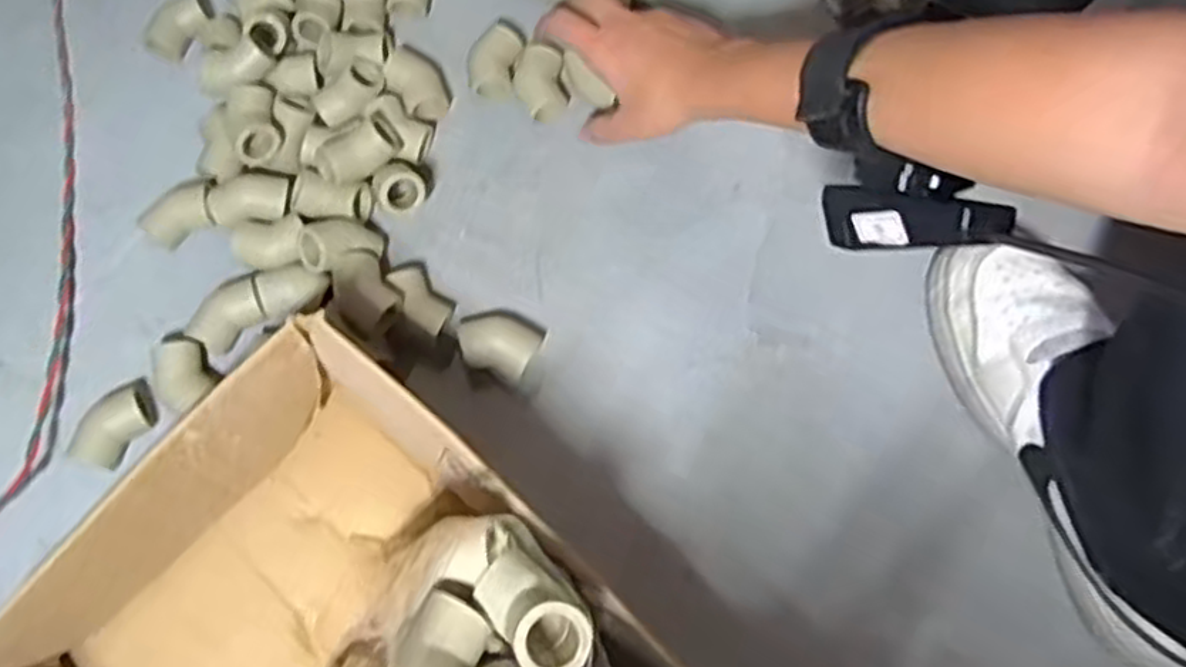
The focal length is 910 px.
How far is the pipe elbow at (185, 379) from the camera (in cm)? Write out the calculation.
Endpoints: (154, 395), (205, 348)
Real span: about 4.0 cm
Span in the image = sqrt((205 - 154)^2 + (395 - 348)^2) = 69 px
Depth = focal length * real span / span in the image = 910 * 4.0 / 69 = 52.8 cm
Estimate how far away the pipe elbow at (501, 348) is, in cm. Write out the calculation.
Endpoints: (456, 323), (534, 358)
Real span: about 5.0 cm
Span in the image = sqrt((534 - 456)^2 + (358 - 323)^2) = 85 px
Depth = focal length * real span / span in the image = 910 * 5.0 / 85 = 53.5 cm
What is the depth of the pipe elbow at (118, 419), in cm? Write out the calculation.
Endpoints: (144, 380), (73, 459)
Real span: about 6.1 cm
Span in the image = sqrt((144 - 73)^2 + (459 - 380)^2) = 106 px
Depth = focal length * real span / span in the image = 910 * 6.1 / 106 = 52.4 cm
